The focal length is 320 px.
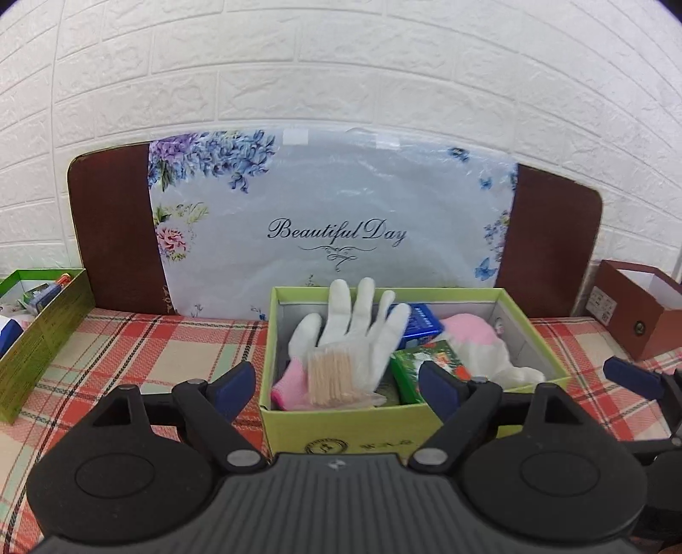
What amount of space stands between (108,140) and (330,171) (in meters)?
0.320

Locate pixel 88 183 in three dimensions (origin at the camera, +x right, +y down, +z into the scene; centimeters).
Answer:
(-35.6, -15.1, 33.3)

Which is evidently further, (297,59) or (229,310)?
(229,310)

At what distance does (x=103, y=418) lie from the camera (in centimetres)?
6.7

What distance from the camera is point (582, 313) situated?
1.612 ft

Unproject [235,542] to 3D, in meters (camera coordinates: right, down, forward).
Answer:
(-0.016, 0.040, 0.036)

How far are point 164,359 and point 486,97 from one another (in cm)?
53.3

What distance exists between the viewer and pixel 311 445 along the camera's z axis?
230 mm

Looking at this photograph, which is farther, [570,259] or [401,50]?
[570,259]

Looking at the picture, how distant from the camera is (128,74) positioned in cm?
28.0

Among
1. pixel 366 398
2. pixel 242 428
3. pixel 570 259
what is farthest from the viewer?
pixel 570 259

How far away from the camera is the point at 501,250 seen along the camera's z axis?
0.412 metres

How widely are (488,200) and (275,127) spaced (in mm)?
287

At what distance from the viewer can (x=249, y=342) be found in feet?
1.280

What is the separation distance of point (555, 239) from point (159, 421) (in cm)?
52.8

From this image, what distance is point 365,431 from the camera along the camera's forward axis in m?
0.224

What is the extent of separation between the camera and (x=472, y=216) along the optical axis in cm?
38.6
